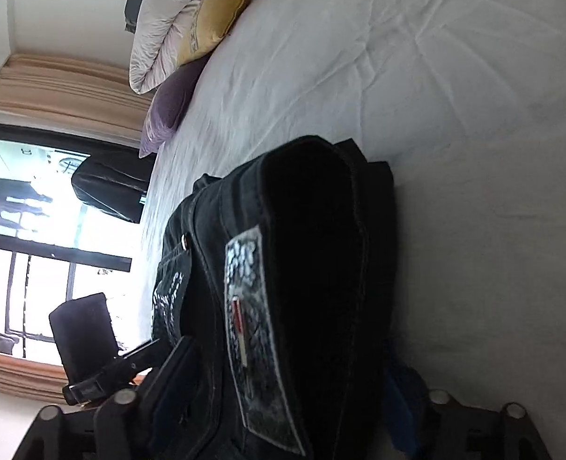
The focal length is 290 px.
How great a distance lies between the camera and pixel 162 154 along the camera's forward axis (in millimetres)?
1199

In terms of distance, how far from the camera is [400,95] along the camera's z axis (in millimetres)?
130

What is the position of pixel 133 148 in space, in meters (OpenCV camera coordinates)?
(-1.366, -0.798, 2.358)

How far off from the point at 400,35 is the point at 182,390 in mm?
214

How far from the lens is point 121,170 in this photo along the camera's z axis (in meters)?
1.923

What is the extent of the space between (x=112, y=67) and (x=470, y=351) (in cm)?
314.0

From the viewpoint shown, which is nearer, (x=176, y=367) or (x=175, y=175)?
(x=176, y=367)

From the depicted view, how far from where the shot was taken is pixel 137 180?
6.426 ft

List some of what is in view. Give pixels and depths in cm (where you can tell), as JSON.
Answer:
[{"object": "yellow cushion", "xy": [223, 11]}, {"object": "purple cushion", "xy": [171, 105], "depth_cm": 92.5}, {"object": "jeans", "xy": [279, 316]}]

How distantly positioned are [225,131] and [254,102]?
0.084m

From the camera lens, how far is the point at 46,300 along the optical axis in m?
2.589

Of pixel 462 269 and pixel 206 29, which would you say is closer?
pixel 462 269

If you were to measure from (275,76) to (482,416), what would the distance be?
1.085ft

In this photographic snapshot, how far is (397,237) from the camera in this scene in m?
0.114

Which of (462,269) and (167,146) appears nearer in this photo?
(462,269)

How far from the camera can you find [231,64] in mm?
519

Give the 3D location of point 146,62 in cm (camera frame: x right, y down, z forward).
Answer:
(-79.1, -102.9, 137.0)

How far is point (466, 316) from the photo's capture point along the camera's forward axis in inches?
3.13
